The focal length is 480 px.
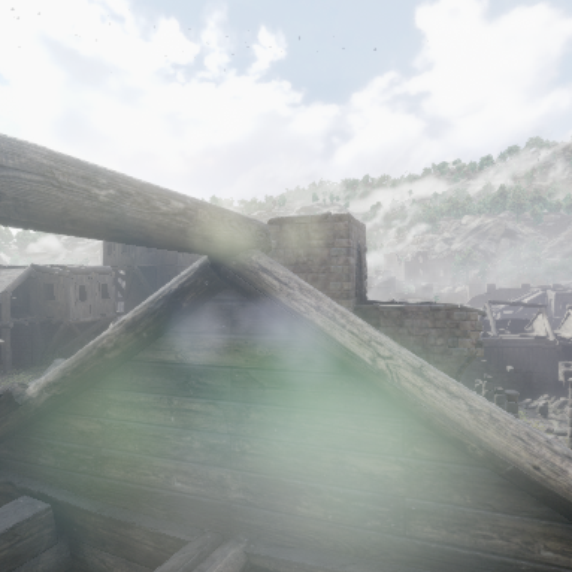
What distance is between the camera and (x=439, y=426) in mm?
3540

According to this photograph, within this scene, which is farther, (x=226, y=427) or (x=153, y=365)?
(x=153, y=365)

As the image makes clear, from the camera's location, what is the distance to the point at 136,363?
470 cm

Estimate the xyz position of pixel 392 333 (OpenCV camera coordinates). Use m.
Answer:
(5.18, 2.38, 24.12)

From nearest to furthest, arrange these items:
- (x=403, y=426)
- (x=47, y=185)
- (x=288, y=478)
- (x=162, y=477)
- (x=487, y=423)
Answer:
1. (x=47, y=185)
2. (x=487, y=423)
3. (x=403, y=426)
4. (x=288, y=478)
5. (x=162, y=477)

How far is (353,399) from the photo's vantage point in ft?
12.8

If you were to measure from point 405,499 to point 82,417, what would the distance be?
3277mm

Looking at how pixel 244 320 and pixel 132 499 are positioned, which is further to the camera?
pixel 132 499

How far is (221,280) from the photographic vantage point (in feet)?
14.1

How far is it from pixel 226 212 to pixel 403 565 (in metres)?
3.09

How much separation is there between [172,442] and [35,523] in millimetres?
1549

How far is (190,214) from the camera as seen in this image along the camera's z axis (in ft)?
11.4

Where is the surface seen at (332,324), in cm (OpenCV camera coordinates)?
(36, 31, 387)

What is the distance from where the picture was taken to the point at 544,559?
11.2 ft

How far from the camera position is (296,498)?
4062 mm

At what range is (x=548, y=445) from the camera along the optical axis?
11.1 ft

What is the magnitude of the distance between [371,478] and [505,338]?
145ft

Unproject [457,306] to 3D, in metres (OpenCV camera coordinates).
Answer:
(8.05, 1.00, 23.18)

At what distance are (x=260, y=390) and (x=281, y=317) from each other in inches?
27.4

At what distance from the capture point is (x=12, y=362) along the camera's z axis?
89.0 feet

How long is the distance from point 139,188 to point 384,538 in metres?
3.19

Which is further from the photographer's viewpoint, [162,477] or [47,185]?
[162,477]

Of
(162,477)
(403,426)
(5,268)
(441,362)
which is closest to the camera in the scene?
(403,426)
